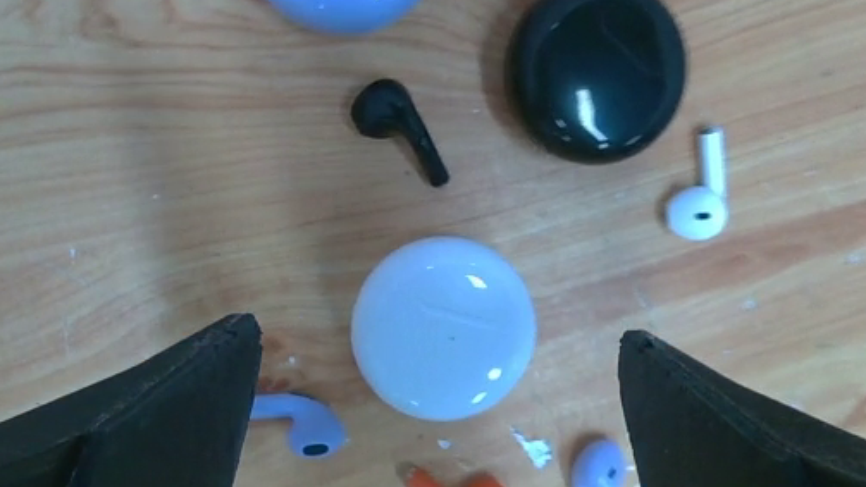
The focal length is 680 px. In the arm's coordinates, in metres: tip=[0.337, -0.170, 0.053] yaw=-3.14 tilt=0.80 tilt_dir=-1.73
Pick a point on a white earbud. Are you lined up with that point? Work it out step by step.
White earbud: pixel (696, 214)
Spot straight below the gripper: (421, 321)
Error right in the picture ~ 0.080 m
Error up in the picture ~ 0.028 m
Picture right, in the arm's axes = (cos(yaw), sin(yaw)) = (cos(-3.14), sin(-3.14)) = (-1.000, -0.002)
Picture up, in the arm's axes = (-sin(yaw), cos(yaw)) = (0.002, -1.000)
Move = error right * picture right + error up * picture up = 0.080 * (-1.000, -0.002) + 0.028 * (0.002, -1.000) = (-0.080, -0.028) m
New position = tip + move = (0.337, -0.170) + (-0.080, -0.028) = (0.257, -0.198) m
Distance to move = sqrt((-0.080)**2 + (-0.028)**2) = 0.085 m
Lined up (within 0.02 m)? 0.085 >= 0.02, so no
